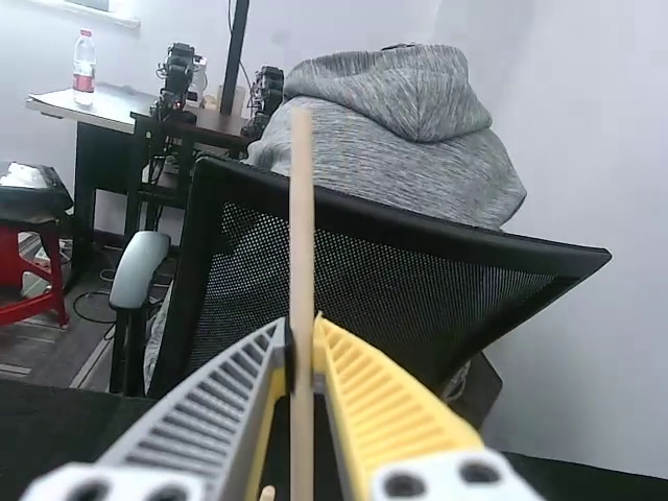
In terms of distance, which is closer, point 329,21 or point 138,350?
point 138,350

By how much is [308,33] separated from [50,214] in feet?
3.401

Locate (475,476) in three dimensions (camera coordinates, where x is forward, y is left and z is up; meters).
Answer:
(0.075, -0.024, -0.037)

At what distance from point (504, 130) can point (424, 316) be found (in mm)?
1051

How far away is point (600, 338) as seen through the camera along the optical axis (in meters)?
0.954

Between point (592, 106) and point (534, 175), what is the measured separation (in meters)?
0.211

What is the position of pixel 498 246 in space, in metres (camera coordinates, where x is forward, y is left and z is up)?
(0.451, -0.167, -0.002)

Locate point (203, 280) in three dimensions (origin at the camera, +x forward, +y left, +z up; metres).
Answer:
(0.494, 0.124, -0.037)

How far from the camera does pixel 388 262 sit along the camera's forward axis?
0.476m

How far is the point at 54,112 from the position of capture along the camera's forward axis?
1252mm

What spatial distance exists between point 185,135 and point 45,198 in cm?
49.2

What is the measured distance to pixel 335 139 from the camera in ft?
2.191

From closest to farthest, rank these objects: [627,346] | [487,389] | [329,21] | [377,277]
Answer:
[377,277]
[627,346]
[487,389]
[329,21]

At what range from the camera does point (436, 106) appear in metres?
0.683

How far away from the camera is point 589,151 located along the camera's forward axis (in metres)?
1.072

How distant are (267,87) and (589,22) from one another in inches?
31.35

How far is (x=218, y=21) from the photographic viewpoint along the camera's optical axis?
165.0cm

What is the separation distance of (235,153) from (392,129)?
55.0 cm

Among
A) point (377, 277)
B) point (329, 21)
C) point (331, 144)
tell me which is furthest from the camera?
point (329, 21)

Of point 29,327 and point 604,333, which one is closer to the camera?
point 604,333

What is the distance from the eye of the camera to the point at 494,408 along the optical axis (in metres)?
1.230

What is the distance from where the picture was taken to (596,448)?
920mm

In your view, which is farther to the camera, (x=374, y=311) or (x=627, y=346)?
(x=627, y=346)
